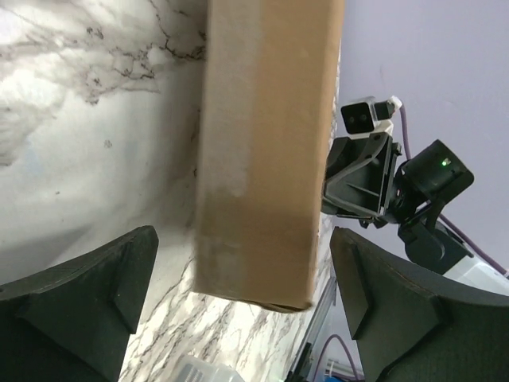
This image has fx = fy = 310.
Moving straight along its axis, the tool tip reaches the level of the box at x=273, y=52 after 0.07 m.
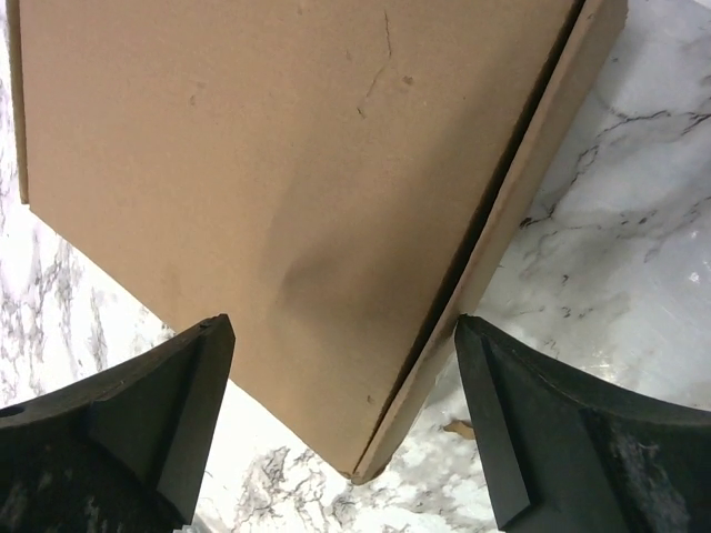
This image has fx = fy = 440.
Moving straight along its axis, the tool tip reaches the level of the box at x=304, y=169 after 0.04 m.
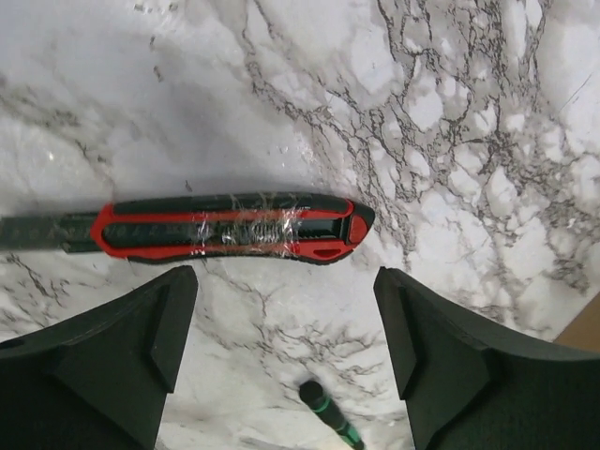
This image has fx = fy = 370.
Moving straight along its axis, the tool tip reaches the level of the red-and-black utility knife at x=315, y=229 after 0.05 m.
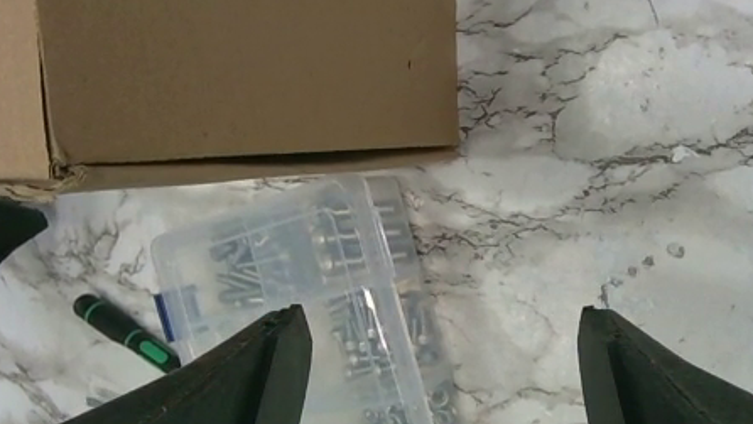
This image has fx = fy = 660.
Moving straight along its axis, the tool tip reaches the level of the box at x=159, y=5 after 0.07 m.
